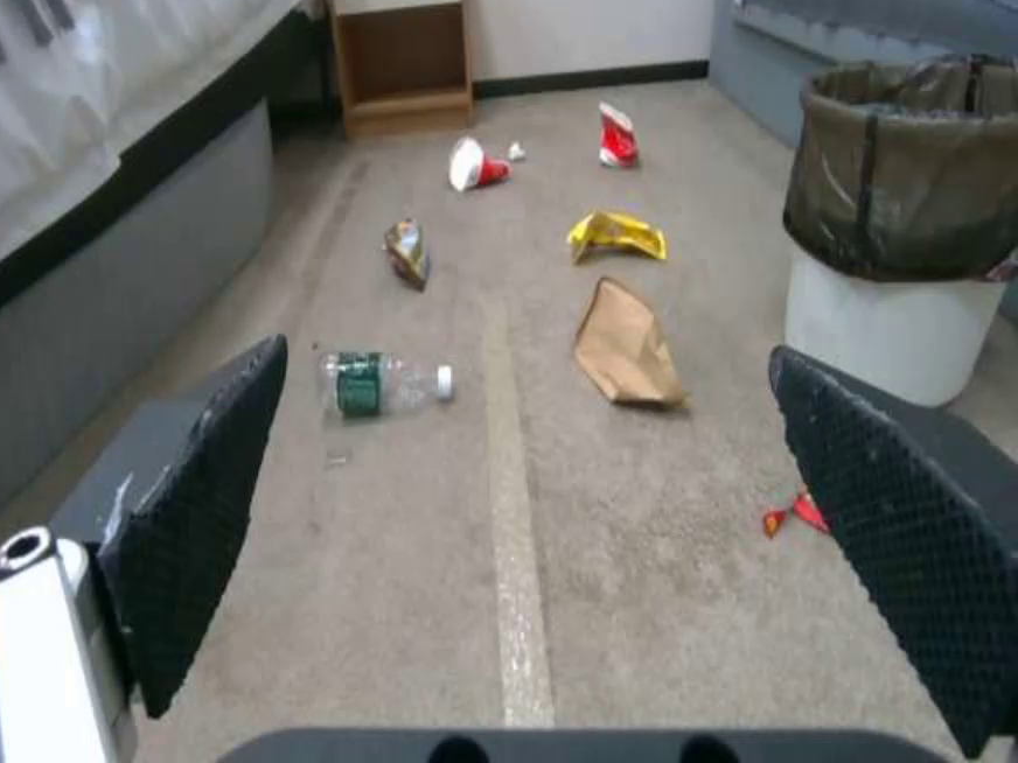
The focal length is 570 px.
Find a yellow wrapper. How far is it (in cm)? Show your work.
Pixel: (619, 230)
Edge pixels: (567, 236), (662, 234)
Apparent span = sqrt((662 - 567)^2 + (236 - 234)^2) = 95 px
True span: about 16.7 cm
Distance from the camera = focal length * true span / apparent span = 570 * 16.7 / 95 = 100.2 cm
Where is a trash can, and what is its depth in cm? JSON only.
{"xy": [903, 187], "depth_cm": 54.5}
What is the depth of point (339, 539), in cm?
56.3
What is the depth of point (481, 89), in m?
1.933
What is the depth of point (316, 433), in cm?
68.4
